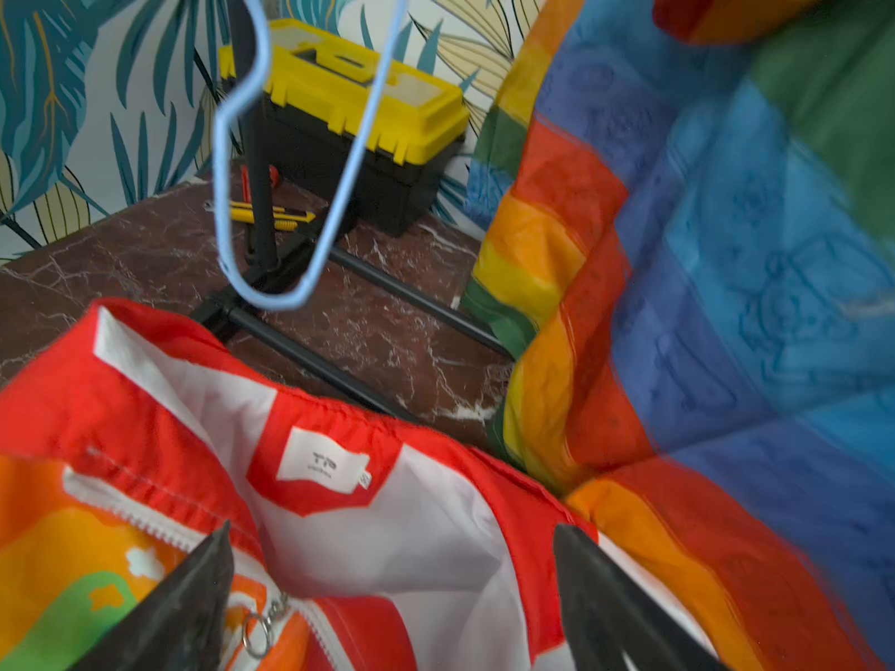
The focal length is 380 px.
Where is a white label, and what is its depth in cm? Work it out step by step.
Position in the image: (318, 459)
Endpoints: (283, 453), (369, 474)
Size in pixels = sqrt((369 - 283)^2 + (474 - 453)^2) = 89 px
Actual size ≈ 5.0 cm
Depth = focal length * actual size / size in pixels = 380 * 5.0 / 89 = 21.3 cm
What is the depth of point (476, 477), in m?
0.199
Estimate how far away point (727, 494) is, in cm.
16.2
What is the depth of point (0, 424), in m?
0.112
